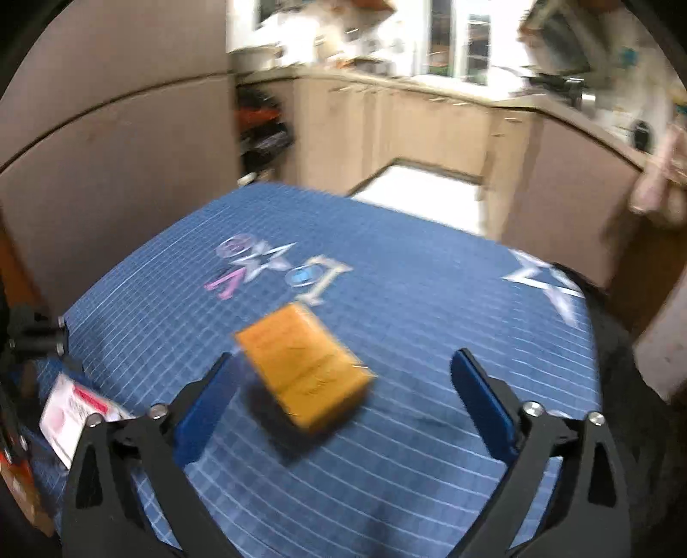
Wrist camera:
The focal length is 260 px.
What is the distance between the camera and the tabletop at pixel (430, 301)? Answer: About 24 cm
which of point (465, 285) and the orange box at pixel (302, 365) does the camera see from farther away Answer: Point (465, 285)
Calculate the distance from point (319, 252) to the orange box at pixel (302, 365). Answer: About 16 cm
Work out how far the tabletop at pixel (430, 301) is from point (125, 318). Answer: About 32 cm
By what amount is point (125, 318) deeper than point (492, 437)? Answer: About 14 cm
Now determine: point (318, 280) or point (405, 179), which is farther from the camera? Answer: Point (405, 179)
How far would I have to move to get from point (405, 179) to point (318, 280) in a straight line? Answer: About 196 cm
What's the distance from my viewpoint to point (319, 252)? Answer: About 29 cm
